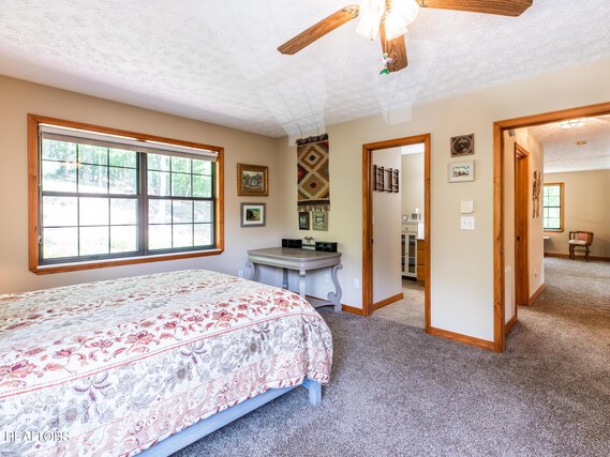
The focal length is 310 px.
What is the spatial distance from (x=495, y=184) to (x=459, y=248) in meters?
0.68

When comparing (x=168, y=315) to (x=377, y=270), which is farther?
(x=377, y=270)

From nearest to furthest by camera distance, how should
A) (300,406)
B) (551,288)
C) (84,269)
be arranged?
(300,406)
(84,269)
(551,288)

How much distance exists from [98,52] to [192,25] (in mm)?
862

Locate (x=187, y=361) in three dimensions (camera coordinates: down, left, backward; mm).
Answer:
(632, 557, -1494)

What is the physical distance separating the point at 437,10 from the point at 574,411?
258cm

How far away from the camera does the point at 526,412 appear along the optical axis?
1.88 m

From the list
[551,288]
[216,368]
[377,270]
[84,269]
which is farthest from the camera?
[551,288]

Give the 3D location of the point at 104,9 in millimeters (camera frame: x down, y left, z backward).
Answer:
(-1245, 1131, -1797)

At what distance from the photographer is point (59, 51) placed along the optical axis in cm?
226

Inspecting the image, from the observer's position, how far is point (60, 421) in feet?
3.87

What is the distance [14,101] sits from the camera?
2.70m

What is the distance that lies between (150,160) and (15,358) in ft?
9.02

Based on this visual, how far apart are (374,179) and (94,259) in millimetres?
3229

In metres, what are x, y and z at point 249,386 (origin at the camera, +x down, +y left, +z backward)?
(0.88, 0.31, -1.73)

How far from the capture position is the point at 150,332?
1481 millimetres

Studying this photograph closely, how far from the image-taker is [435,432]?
5.69ft

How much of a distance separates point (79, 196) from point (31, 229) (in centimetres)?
50

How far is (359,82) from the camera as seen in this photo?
270 cm

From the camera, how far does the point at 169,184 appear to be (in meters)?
3.75

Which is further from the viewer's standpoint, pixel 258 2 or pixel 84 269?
pixel 84 269

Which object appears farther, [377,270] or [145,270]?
[377,270]

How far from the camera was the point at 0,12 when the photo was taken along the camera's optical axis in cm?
184
